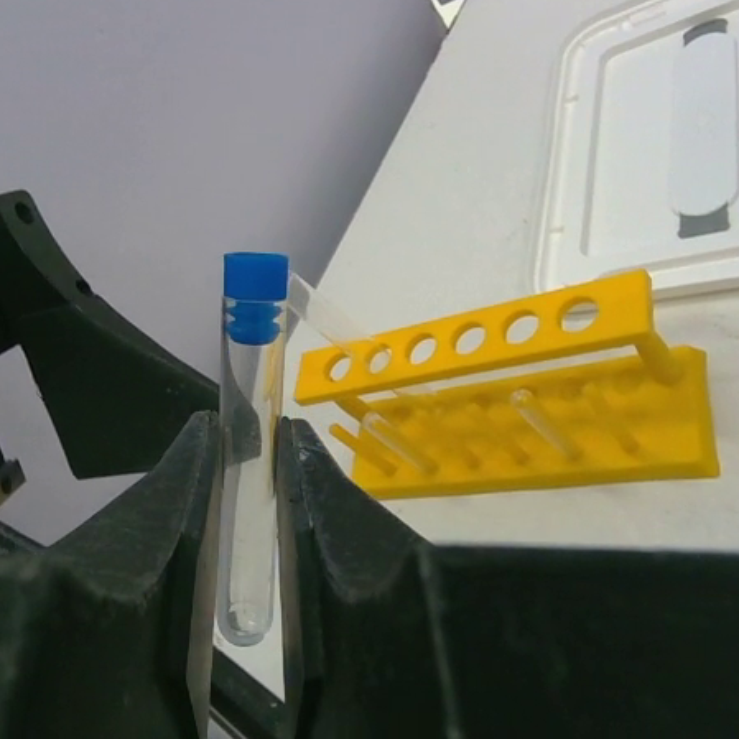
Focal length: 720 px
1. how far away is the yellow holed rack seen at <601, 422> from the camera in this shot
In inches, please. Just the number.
16.4
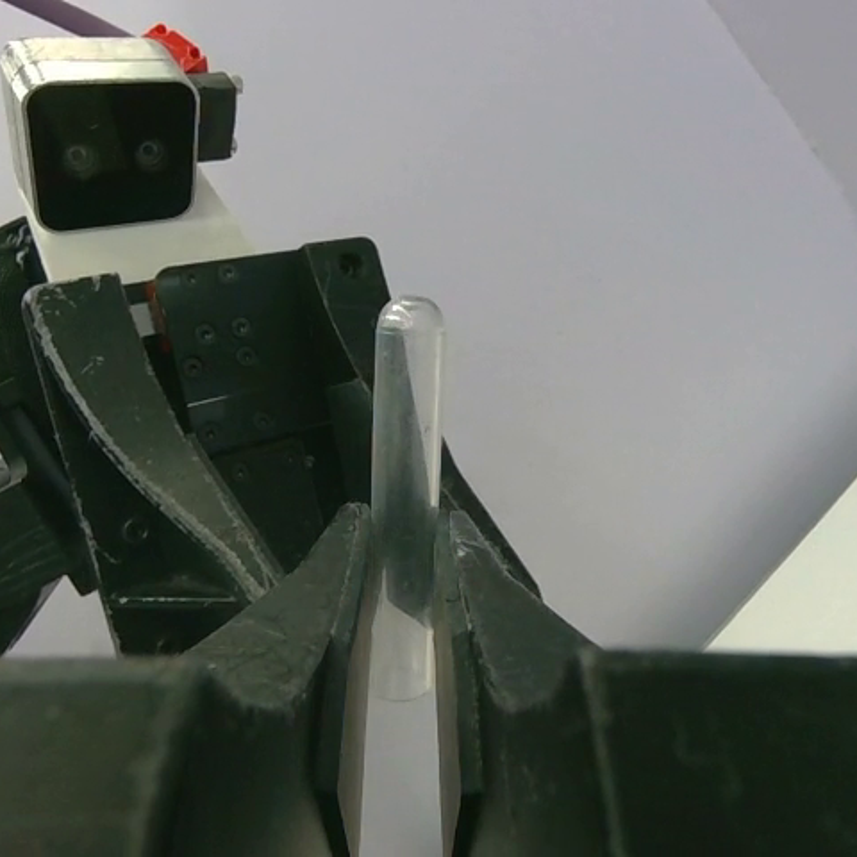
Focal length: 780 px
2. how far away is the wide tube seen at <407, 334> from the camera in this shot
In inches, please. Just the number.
4.6
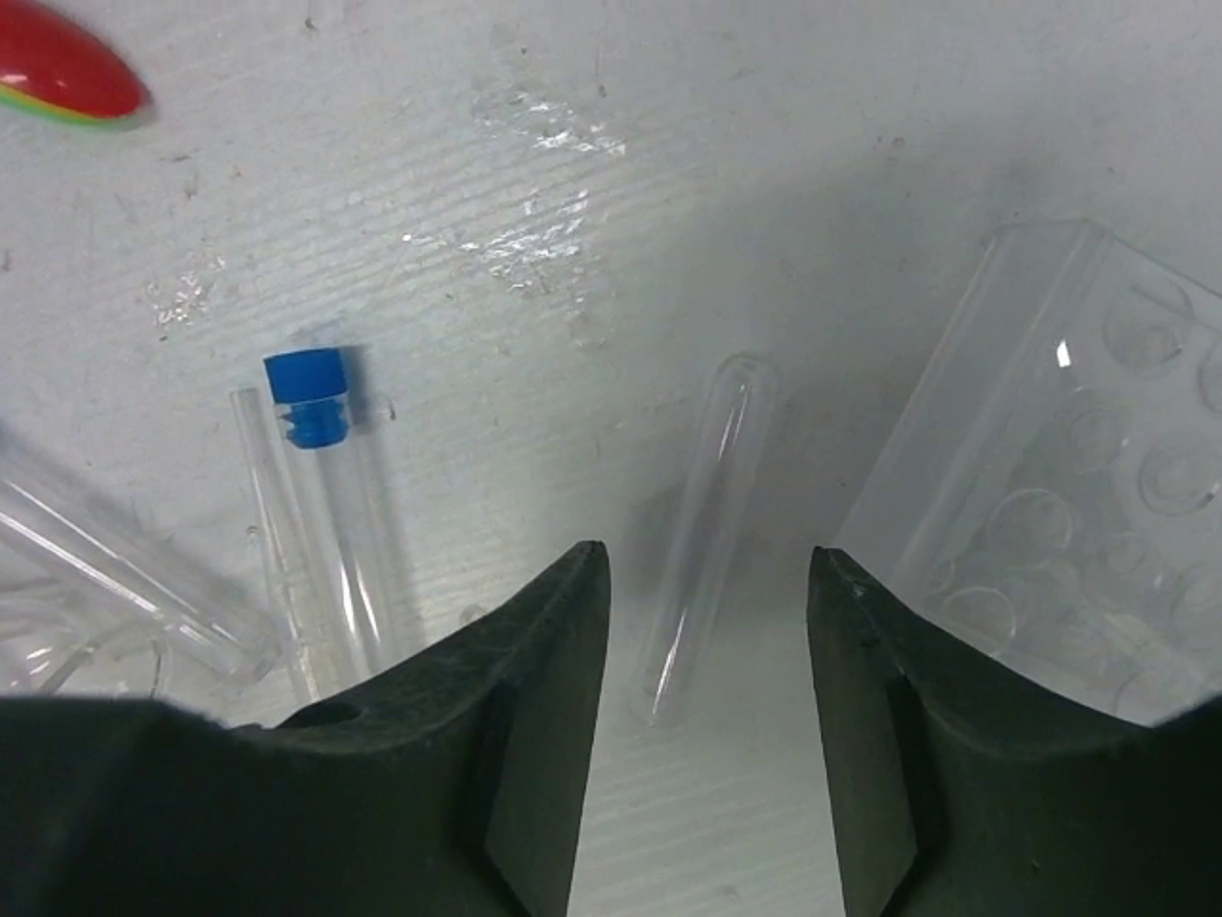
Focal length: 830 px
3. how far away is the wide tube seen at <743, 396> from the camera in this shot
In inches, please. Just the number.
6.4
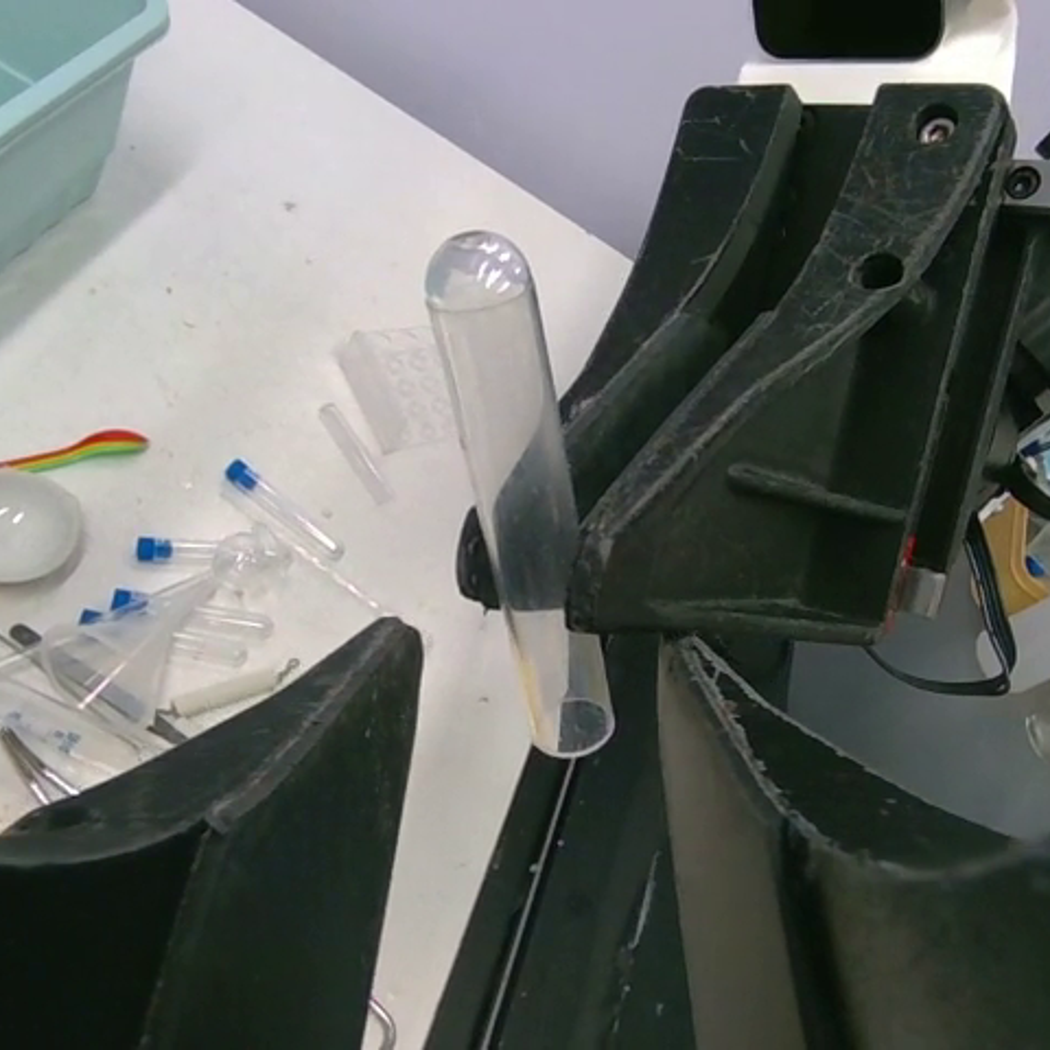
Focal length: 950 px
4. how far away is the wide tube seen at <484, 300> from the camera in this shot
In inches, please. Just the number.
4.1
